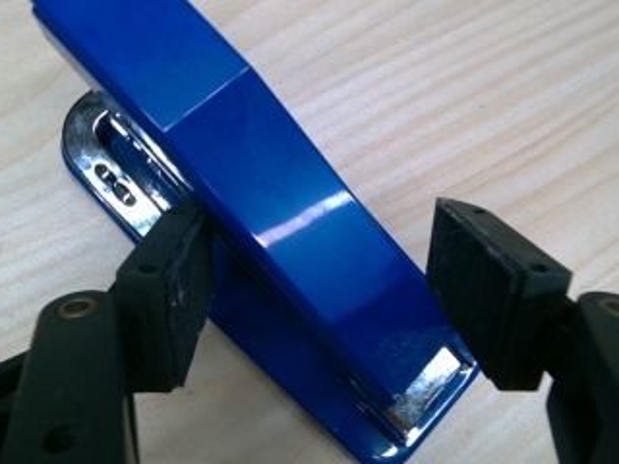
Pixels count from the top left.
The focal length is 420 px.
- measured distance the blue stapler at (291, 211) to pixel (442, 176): 8.0 cm
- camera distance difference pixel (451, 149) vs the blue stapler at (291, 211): 6.5 cm
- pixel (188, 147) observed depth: 7.5 cm
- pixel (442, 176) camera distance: 14.2 cm
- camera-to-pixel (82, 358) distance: 5.5 cm
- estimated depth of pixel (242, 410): 11.7 cm
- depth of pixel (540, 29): 16.2 cm
